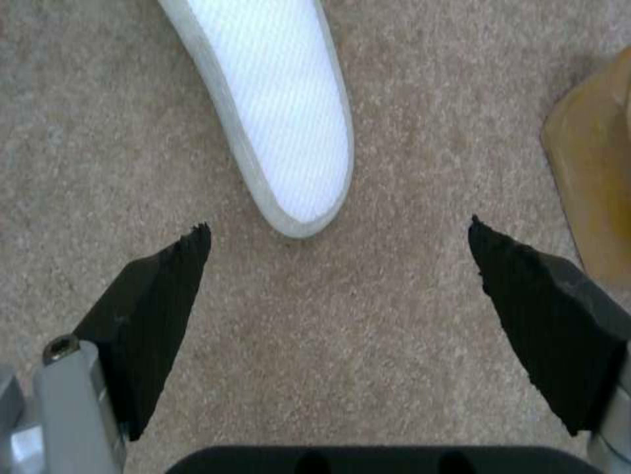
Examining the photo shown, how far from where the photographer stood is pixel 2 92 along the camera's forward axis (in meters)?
0.164

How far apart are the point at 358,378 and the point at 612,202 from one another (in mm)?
228

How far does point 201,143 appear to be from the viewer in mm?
199

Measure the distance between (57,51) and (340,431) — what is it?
0.813ft

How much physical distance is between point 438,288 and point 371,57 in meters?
0.144

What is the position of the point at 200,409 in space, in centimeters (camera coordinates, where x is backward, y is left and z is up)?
(-20.1, 7.4, -8.2)

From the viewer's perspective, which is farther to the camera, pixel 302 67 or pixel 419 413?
pixel 419 413

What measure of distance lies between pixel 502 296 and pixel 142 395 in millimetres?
104

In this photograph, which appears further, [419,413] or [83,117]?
[419,413]

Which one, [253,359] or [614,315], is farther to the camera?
[253,359]

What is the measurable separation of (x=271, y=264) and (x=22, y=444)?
15.6 cm

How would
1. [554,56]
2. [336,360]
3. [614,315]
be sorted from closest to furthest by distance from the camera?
1. [614,315]
2. [336,360]
3. [554,56]

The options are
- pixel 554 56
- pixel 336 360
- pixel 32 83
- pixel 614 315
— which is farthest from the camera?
pixel 554 56

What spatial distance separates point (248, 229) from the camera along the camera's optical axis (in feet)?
0.686

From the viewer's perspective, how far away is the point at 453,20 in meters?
0.253

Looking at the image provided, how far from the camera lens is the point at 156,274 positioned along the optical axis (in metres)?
0.088

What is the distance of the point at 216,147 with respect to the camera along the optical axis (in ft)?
0.661

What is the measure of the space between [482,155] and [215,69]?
0.709 feet

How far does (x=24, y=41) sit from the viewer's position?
16.7 cm

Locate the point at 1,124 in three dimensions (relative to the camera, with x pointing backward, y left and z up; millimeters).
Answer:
(-165, 163, 43)

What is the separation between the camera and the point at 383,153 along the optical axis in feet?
0.785

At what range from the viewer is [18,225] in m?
0.169

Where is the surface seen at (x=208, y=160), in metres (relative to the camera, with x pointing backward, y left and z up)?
(-0.200, 0.068, 0.036)
